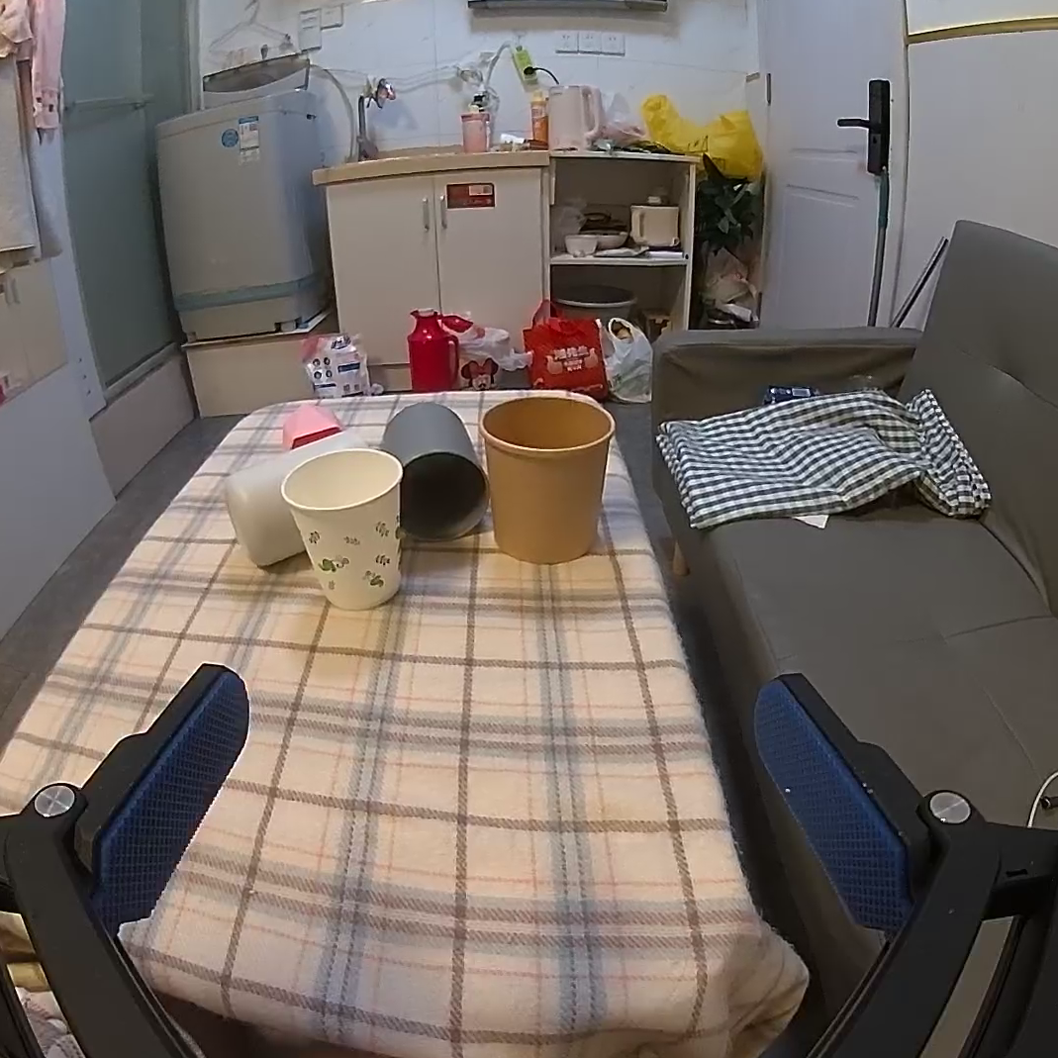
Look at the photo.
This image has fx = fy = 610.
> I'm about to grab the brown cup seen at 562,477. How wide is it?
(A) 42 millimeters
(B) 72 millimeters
(B)
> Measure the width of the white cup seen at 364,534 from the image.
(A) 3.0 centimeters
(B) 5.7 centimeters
(B)
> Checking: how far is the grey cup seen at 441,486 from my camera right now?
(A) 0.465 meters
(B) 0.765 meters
(A)
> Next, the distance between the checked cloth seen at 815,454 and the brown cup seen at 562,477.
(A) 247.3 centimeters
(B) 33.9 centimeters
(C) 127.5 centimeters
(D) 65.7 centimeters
(D)
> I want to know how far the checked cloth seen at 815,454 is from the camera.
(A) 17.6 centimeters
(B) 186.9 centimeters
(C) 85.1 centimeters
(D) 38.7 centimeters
(C)
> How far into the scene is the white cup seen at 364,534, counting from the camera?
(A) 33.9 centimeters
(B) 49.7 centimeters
(A)
